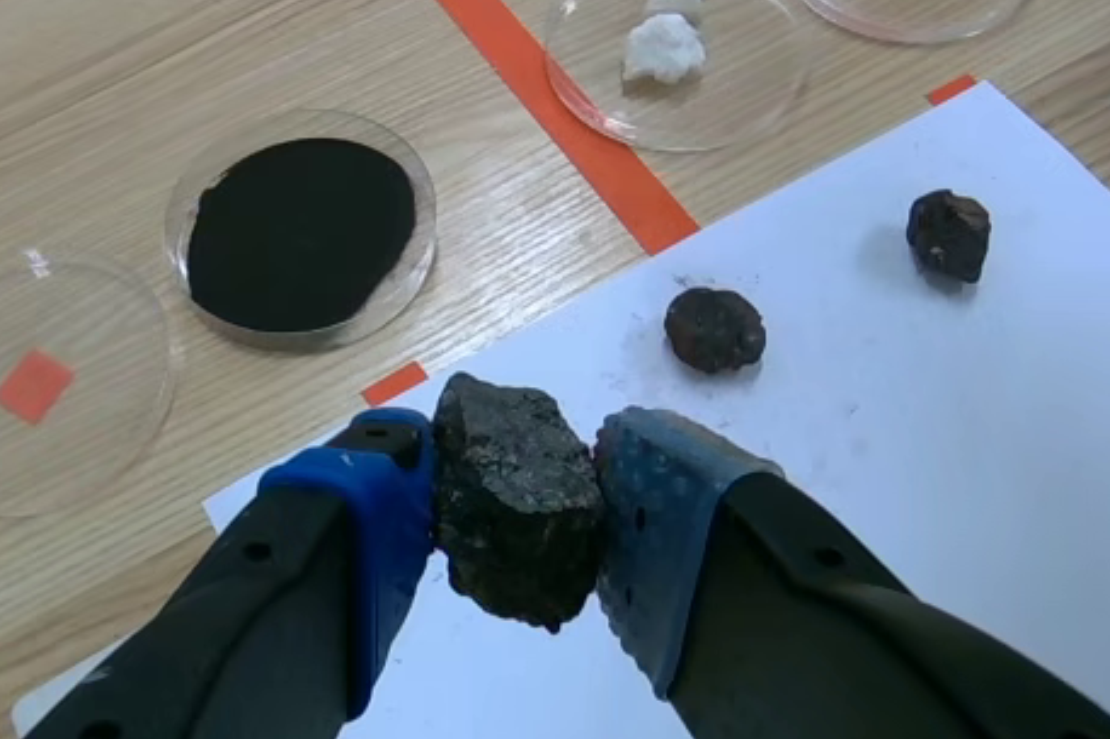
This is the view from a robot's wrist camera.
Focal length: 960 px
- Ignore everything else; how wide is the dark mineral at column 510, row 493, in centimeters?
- The dark mineral at column 510, row 493: about 2.4 cm.
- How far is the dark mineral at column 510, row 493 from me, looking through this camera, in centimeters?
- Depth: 13.5 cm.
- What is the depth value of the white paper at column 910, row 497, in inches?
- 10.5 in from the camera.
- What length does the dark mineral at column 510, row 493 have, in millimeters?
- My estimate is 36 mm.
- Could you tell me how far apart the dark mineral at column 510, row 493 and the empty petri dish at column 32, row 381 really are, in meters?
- Roughly 0.224 m.
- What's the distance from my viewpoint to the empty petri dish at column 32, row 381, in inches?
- Close to 12.1 in.
